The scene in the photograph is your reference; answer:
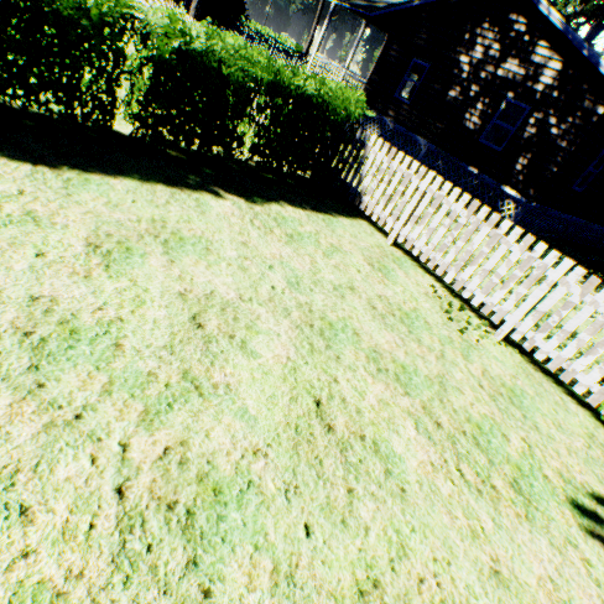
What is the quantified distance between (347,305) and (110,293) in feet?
8.86

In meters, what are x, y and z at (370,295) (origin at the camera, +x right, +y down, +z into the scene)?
(0.90, -0.08, 5.38)

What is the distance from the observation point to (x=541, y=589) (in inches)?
109

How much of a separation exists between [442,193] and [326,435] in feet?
16.5

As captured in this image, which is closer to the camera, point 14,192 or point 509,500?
point 509,500

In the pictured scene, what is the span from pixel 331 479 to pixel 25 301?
8.32ft

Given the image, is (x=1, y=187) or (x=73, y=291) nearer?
(x=73, y=291)

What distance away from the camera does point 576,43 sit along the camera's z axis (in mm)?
13066

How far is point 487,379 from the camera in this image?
16.0 ft

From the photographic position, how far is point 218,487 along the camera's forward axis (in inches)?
90.8

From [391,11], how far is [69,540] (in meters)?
22.1

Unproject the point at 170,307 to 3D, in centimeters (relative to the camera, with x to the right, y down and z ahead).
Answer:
(-116, 6, 341)

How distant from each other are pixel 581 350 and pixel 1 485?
8234 millimetres

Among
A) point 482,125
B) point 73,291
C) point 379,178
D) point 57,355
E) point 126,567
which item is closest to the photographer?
point 126,567

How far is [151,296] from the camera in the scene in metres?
3.42

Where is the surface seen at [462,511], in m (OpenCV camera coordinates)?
(1.19, 1.58, 3.01)

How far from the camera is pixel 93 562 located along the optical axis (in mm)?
1743

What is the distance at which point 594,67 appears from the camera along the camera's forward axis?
1315 cm

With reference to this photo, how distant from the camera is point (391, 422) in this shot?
347cm

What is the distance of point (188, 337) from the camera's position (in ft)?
10.5

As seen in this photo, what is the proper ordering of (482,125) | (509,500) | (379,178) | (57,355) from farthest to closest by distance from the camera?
(482,125), (379,178), (509,500), (57,355)

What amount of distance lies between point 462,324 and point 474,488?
3.02m

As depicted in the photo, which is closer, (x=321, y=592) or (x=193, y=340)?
(x=321, y=592)
